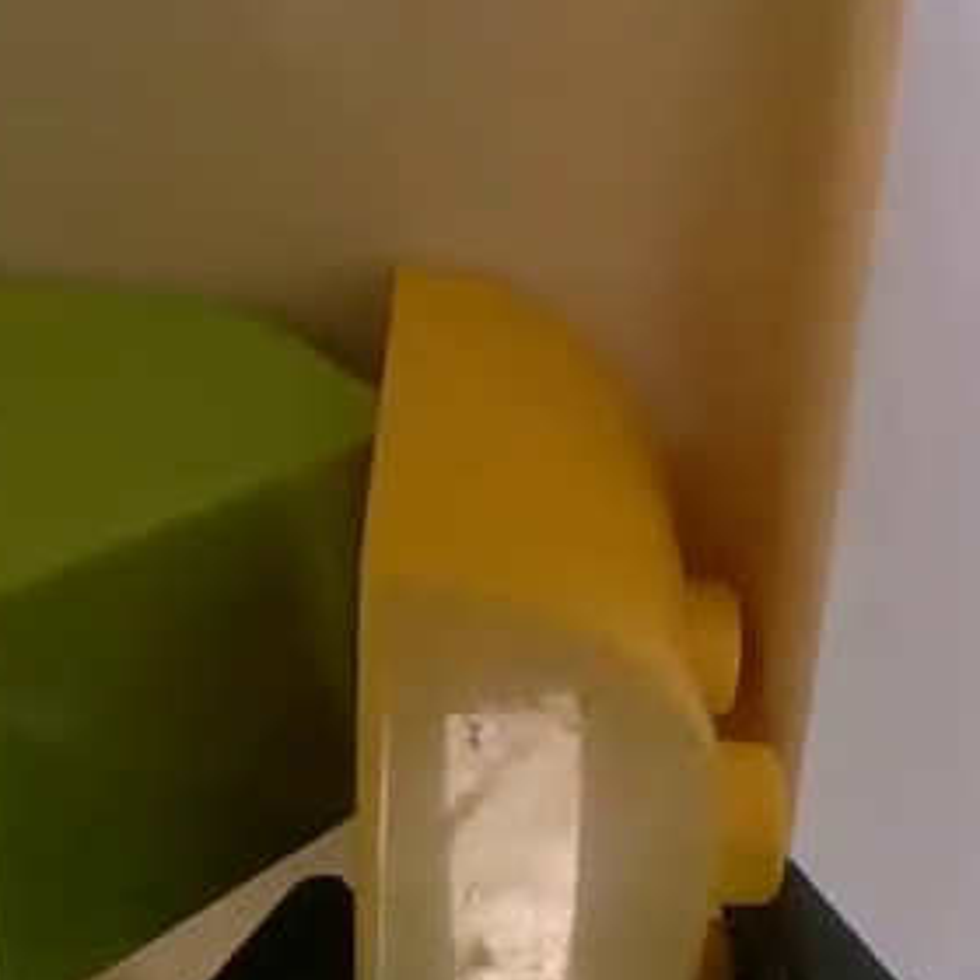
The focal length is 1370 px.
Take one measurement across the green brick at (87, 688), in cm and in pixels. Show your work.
Actual size: about 4.0 cm
Edges: (14, 286), (135, 950)
Size in pixels = sqrt((135 - 14)^2 + (950 - 286)^2) = 675 px
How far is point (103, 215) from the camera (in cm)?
8.5
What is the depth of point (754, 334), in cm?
9.0
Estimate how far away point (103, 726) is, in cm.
7.0
